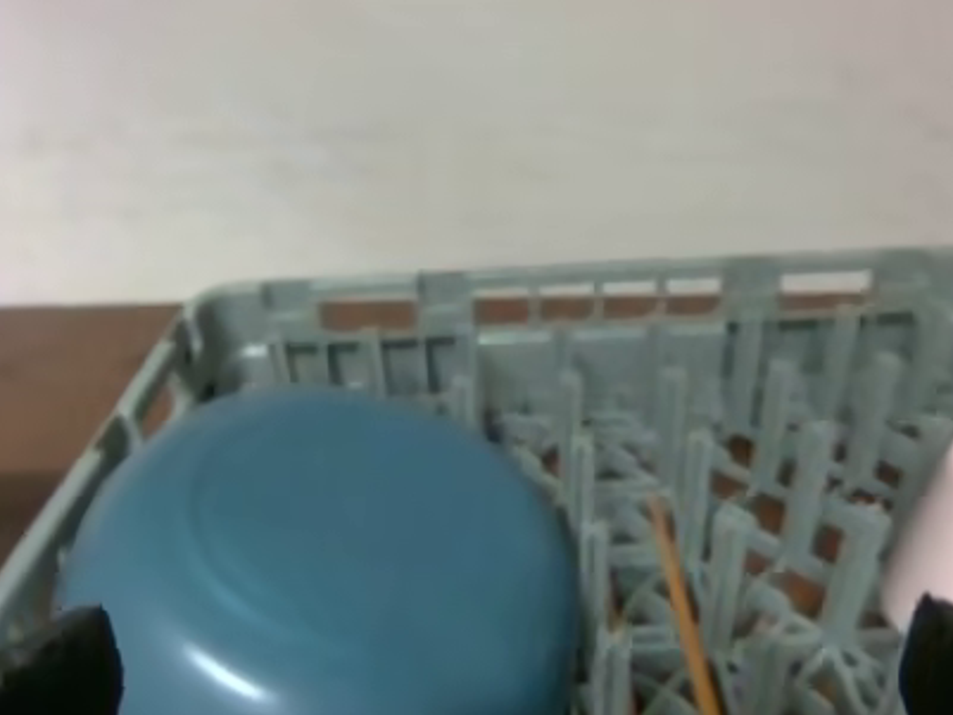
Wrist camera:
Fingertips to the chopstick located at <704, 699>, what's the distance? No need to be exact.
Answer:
It's 24 centimeters.
